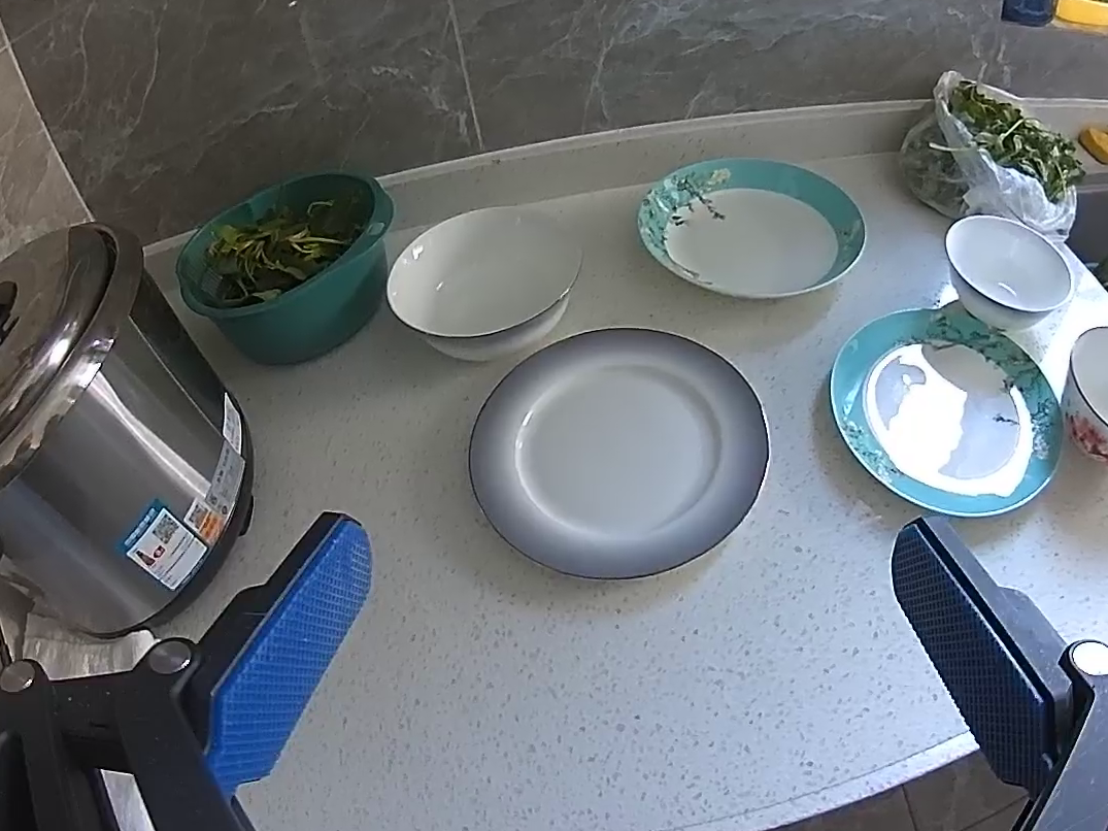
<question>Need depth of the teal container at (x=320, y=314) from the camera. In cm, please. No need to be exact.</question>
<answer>~56 centimeters</answer>
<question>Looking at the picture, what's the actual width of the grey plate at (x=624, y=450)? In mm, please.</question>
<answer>~247 millimeters</answer>
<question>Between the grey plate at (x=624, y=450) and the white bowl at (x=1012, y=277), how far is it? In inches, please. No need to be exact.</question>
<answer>~17 inches</answer>
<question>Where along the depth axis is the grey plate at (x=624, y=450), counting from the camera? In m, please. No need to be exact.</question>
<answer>~0.53 meters</answer>
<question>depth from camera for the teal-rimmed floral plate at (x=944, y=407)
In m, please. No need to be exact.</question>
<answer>~0.52 meters</answer>
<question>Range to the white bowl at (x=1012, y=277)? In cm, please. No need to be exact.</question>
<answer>~58 centimeters</answer>
